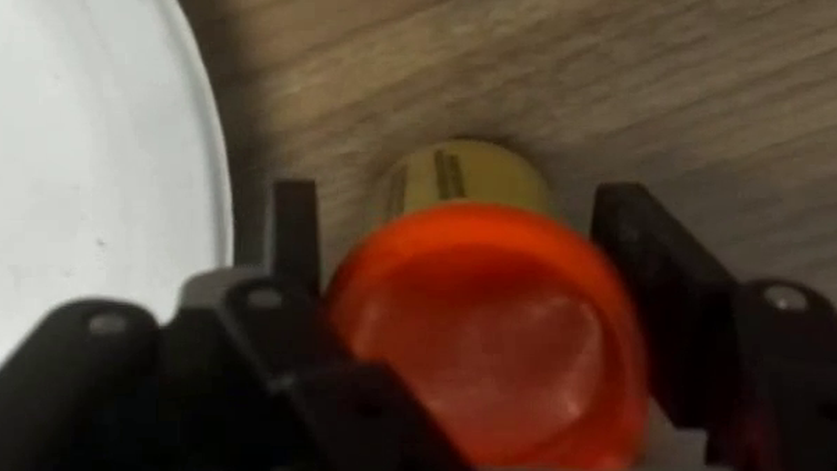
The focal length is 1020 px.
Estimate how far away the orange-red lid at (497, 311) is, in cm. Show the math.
Physical size: about 4.6 cm
Edges: (394, 216), (643, 444)
Size in the image = sqrt((643 - 394)^2 + (444 - 216)^2) = 338 px
Depth = focal length * physical size / size in the image = 1020 * 4.6 / 338 = 13.9 cm
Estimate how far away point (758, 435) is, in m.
0.10
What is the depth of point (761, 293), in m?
0.12
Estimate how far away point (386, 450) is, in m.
0.09
